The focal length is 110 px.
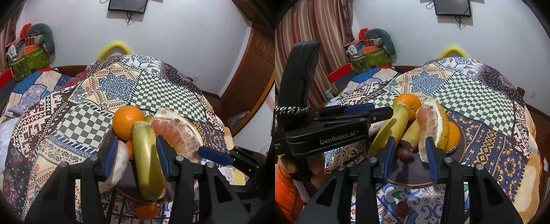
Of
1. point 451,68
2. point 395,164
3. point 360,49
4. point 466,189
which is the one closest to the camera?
point 466,189

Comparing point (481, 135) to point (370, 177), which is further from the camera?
point (481, 135)

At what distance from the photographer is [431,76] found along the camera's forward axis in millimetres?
389

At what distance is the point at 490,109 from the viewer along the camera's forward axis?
23.2 cm

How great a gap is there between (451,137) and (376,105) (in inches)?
9.01

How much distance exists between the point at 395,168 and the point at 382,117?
8.7cm

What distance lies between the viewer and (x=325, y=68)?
3.900 feet

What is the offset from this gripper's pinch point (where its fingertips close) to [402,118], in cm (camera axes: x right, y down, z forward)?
(-1.3, -2.9, 4.6)

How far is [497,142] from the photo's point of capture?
154mm

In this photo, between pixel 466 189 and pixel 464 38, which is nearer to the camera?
pixel 466 189

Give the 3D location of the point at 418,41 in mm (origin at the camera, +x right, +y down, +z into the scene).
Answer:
(120, -954, 1158)

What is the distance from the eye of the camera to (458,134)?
0.505 feet

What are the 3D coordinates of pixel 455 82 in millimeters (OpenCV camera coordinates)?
(163, -112, 343)

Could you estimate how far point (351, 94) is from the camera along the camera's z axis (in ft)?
1.203

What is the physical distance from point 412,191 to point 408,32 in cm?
155.9

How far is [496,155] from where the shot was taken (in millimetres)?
139

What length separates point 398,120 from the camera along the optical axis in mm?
172

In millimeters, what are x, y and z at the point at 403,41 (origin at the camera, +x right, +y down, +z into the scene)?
(-85, -1027, 1249)

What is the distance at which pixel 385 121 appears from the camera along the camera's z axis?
6.95 inches

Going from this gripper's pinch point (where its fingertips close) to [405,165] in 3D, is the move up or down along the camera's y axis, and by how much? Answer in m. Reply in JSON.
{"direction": "down", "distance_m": 0.049}

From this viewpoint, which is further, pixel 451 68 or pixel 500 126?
pixel 451 68

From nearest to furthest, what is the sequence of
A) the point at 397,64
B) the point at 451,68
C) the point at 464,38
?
the point at 451,68
the point at 464,38
the point at 397,64

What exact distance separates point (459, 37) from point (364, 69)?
1347mm

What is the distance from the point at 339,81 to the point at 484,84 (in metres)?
1.132

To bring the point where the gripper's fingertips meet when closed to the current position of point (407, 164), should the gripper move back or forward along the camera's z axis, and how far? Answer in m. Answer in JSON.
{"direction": "forward", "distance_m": 0.036}

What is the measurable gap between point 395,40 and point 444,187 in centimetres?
168.4

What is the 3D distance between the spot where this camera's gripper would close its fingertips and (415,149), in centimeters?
6.4
